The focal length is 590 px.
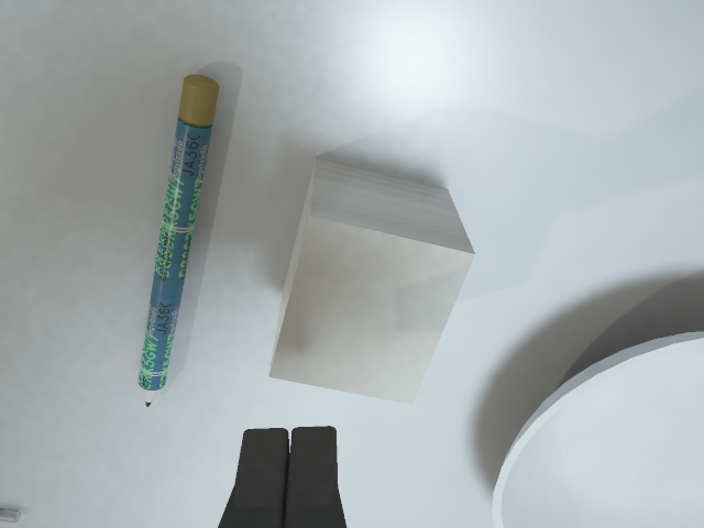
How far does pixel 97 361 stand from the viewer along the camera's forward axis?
0.205 meters

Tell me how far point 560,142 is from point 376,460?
0.451ft

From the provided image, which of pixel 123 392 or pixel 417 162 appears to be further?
pixel 123 392

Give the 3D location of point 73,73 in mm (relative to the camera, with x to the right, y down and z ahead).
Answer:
(-75, -51, 157)

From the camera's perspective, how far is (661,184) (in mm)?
176

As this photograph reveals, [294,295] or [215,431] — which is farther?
[215,431]

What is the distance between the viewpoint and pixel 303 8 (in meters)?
0.151

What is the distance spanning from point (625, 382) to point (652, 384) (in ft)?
0.033

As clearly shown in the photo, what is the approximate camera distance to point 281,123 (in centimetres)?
16.5

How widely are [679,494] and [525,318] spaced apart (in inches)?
4.31

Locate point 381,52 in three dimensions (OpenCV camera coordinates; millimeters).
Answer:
(8, -56, 156)

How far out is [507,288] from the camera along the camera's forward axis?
0.193 meters

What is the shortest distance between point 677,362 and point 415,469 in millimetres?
104

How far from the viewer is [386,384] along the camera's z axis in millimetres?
159

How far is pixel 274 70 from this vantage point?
0.158 meters

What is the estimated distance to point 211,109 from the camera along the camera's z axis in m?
0.156

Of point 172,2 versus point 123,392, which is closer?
point 172,2
